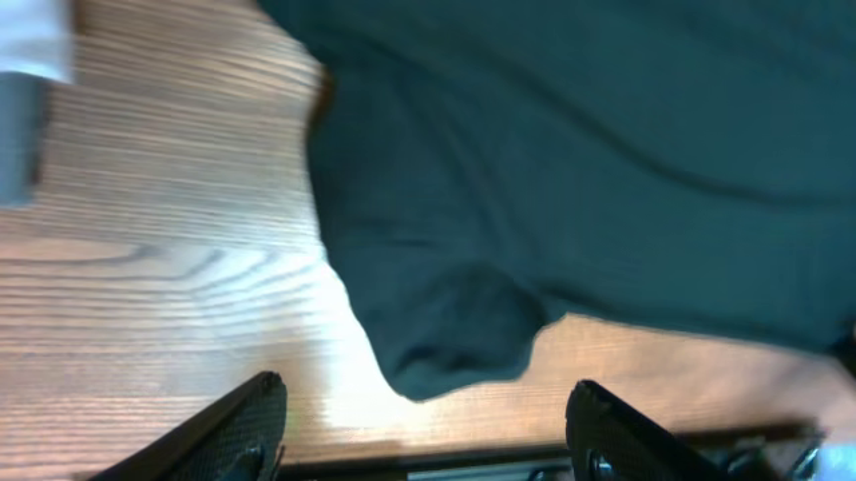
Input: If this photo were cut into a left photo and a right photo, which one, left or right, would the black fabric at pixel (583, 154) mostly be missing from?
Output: left
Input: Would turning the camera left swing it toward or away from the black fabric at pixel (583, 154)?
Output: away from
